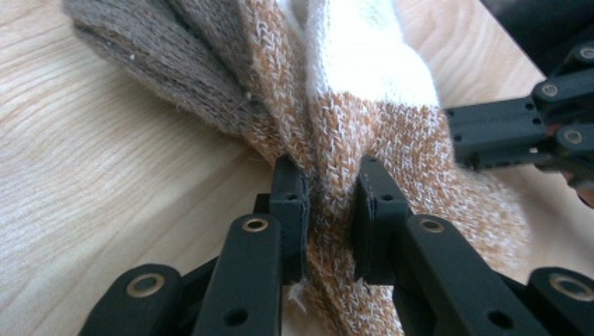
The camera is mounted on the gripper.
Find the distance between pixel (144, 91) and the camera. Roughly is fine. 12 cm
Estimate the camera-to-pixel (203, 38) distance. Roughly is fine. 10 cm
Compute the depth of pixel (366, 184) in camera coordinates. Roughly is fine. 8 cm
